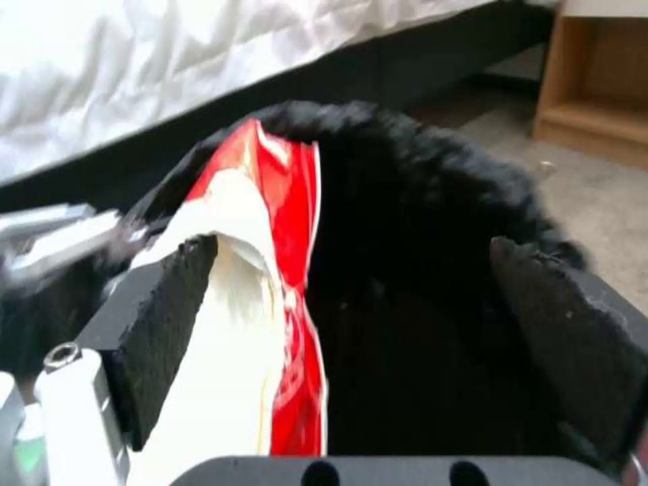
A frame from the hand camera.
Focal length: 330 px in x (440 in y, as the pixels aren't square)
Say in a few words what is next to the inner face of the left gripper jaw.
A red and white wrapper
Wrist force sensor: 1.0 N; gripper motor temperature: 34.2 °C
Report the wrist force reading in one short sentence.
The wrist force sensor reads 1.0 N.
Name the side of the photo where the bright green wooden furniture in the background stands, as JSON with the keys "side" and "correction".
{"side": "right", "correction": "The wooden furniture is brown, not bright green."}
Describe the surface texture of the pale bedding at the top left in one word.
Wrinkled
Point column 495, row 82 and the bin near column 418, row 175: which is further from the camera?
point column 495, row 82
